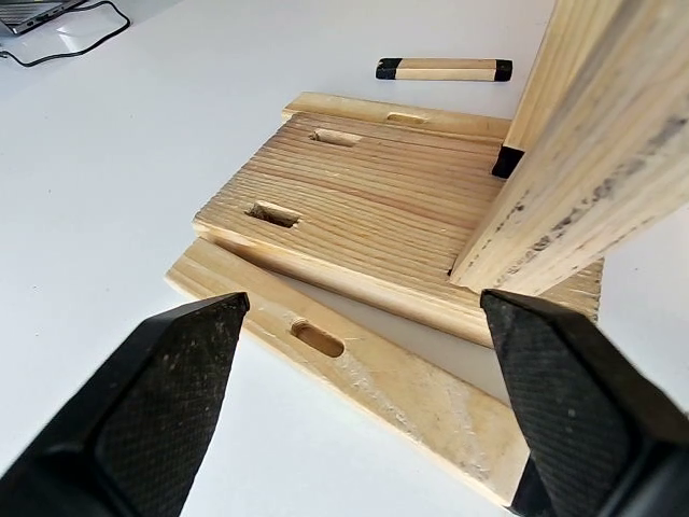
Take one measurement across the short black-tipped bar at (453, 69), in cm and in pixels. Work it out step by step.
Real size: about 12.3 cm
Opposite edges: (376, 68), (511, 71)
Size in the image = sqrt((511 - 376)^2 + (71 - 68)^2) = 135 px
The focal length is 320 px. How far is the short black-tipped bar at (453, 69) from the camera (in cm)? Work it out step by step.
Depth = focal length * real size / size in the image = 320 * 12.3 / 135 = 29.2 cm
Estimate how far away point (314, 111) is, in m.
0.276
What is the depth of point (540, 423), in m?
0.069
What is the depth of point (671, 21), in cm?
5.1
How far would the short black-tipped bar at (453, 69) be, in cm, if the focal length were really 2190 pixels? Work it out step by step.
Depth = focal length * real size / size in the image = 2190 * 12.3 / 135 = 199.5 cm
